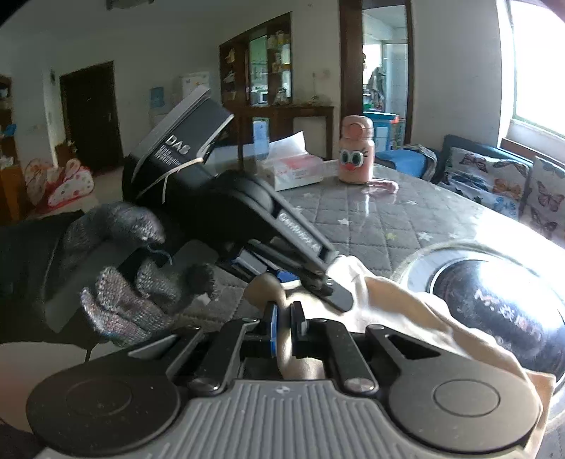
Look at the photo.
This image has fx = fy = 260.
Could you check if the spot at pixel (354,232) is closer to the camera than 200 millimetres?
no
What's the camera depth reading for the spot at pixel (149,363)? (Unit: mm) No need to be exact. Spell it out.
sixty millimetres
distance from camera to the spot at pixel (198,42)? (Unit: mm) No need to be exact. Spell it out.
three thousand six hundred eight millimetres
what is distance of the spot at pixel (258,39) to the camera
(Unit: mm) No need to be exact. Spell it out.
three thousand two hundred seventy-three millimetres
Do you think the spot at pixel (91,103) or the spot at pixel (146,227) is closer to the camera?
the spot at pixel (146,227)
